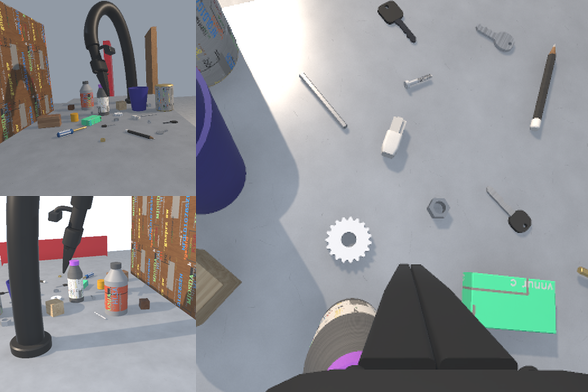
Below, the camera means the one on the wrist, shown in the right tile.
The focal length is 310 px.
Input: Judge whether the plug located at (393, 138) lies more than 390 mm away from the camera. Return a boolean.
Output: false
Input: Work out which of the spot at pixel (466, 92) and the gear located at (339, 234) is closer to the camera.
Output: the gear located at (339, 234)
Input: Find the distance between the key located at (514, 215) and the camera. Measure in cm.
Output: 27.0 cm
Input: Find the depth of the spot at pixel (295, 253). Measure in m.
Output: 0.239 m
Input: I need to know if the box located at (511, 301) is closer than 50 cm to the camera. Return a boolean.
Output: true
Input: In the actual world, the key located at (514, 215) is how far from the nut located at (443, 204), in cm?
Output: 6.6 cm
